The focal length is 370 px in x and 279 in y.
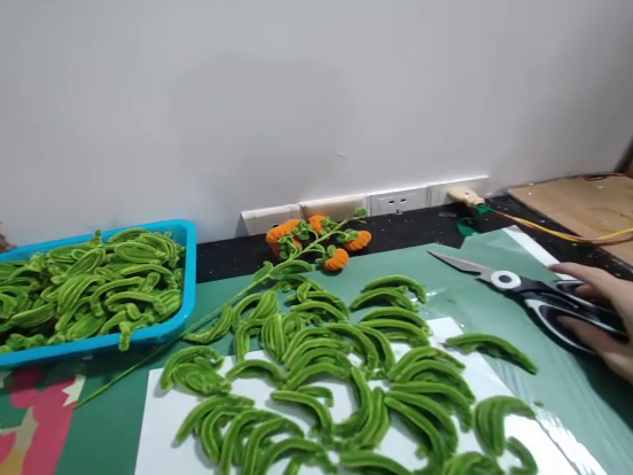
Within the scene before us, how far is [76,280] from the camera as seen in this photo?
0.359m

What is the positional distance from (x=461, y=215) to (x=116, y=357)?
47.4cm

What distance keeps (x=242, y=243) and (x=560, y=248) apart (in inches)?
14.91

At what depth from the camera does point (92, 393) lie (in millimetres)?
363

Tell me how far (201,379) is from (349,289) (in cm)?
18.7

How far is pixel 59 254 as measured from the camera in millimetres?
386

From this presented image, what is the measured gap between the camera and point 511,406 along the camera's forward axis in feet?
1.110

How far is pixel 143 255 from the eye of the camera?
415 millimetres

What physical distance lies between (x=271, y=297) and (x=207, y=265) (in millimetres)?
131

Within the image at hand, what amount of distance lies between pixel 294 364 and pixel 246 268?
0.577 ft

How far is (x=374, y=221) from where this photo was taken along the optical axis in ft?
1.803

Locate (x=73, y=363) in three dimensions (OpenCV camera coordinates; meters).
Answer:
(-0.255, 0.173, 0.394)

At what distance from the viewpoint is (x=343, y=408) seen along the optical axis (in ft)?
1.160

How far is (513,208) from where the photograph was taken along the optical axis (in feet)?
1.800

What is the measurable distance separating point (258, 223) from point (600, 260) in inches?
15.26

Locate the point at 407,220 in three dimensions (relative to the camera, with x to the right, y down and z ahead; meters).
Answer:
(0.123, -0.035, 0.547)

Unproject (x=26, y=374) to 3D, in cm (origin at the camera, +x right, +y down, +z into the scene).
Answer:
(-30.2, 18.8, 38.8)

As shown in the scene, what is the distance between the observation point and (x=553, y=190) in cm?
56.2
